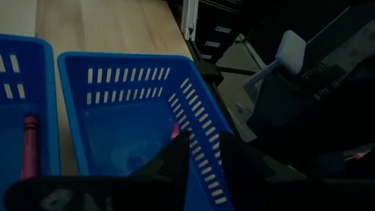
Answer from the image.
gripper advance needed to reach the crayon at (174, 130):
8.0 centimeters.
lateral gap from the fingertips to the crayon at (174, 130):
Left by 2.5 centimeters.
